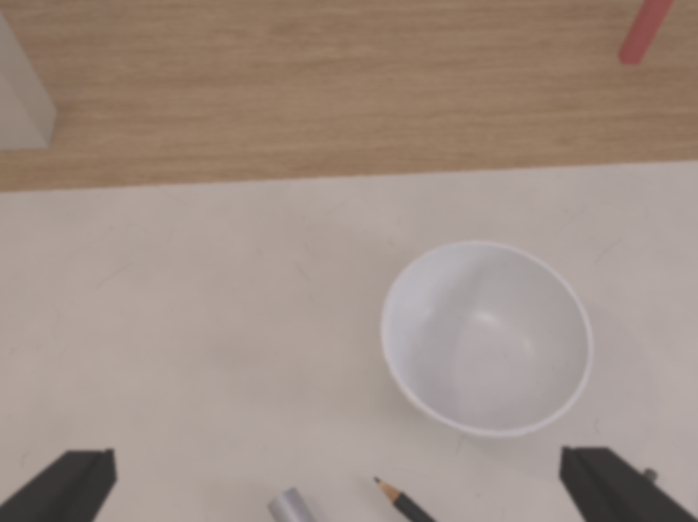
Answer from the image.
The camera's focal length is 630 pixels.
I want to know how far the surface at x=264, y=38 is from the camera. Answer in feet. Depth: 5.7 feet.
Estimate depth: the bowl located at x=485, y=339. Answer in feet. Approximately 1.5 feet.
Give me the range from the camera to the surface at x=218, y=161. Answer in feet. 5.0 feet.
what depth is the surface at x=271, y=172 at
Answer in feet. 4.9 feet from the camera.
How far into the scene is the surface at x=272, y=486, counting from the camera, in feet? Around 1.3 feet.
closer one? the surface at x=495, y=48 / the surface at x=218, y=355 Going with the surface at x=218, y=355.
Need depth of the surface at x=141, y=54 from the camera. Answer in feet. The camera is 5.5 feet from the surface at x=141, y=54.
